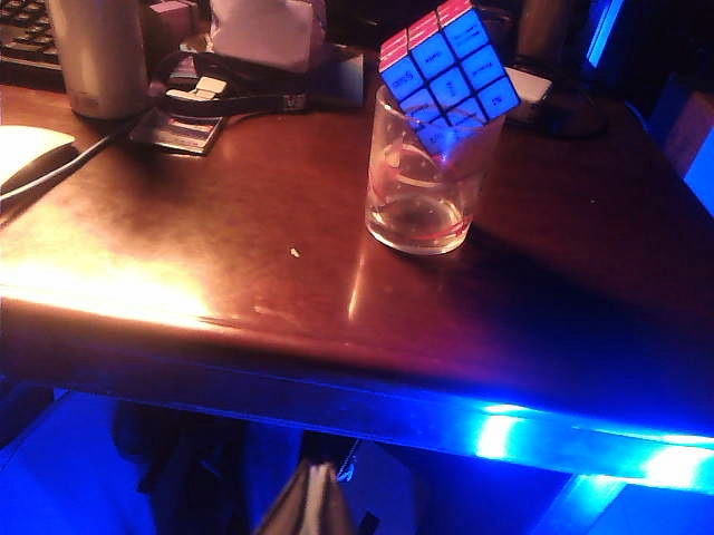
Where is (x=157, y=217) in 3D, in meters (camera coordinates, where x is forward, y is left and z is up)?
(0.336, 0.138, 0.034)

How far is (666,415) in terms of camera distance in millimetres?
260

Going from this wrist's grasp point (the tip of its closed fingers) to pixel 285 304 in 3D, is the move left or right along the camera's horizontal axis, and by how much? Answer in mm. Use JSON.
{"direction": "left", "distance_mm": 37}

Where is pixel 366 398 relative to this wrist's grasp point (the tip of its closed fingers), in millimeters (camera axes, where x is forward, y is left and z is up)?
(176, -9, -31)

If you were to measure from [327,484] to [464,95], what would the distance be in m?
0.239

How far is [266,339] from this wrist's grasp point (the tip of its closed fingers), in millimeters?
177

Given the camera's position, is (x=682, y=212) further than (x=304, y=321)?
Yes

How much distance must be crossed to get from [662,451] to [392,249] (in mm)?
191

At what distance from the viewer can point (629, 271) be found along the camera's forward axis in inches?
13.92

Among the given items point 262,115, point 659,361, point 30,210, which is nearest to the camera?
point 659,361

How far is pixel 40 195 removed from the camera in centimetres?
33.9

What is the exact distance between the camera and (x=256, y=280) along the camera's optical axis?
0.986 ft

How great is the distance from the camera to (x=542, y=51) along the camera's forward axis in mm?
640

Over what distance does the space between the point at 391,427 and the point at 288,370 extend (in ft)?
0.218

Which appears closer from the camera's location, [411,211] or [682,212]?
[411,211]

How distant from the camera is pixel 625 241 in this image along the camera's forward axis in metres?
0.384

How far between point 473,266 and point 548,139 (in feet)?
0.827

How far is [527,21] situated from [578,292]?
44.8cm

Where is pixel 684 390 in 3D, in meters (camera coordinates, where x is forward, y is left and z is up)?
(0.272, -0.170, -0.065)

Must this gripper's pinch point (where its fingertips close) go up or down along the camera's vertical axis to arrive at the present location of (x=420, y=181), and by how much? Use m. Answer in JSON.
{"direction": "up", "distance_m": 0.091}

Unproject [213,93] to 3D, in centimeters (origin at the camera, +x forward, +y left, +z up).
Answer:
(49.0, 14.7, 17.0)

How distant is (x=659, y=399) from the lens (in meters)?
0.266

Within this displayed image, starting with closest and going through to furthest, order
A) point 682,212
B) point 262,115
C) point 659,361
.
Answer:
point 659,361
point 682,212
point 262,115

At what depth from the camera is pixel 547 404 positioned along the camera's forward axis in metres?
0.260

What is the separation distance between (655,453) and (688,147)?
47.4 centimetres

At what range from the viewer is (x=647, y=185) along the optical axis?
1.521 feet

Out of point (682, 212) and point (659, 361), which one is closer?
point (659, 361)
